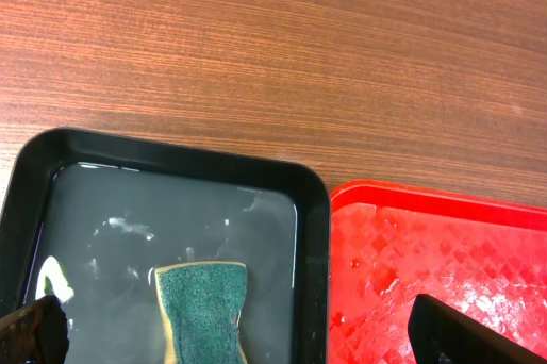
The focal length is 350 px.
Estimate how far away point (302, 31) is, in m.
0.30
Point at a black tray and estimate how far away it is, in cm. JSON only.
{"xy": [65, 147], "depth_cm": 21.4}
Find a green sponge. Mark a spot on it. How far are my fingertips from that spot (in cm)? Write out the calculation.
Where the fingertips would meet: pixel (234, 314), depth ≈ 9.5 cm
Green sponge: pixel (200, 286), depth ≈ 21.3 cm
Forward = object depth − fingertip depth = 21.3 − 9.5 = 11.8 cm
Right of the fingertips ≈ -2.2 cm
Down from the fingertips ≈ 2.4 cm
Distance = √(forward² + right² + down²) = √(11.8² + (-2.2)² + 2.4²) = 12.2 cm
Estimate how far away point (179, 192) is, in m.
0.24
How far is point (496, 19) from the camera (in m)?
0.35
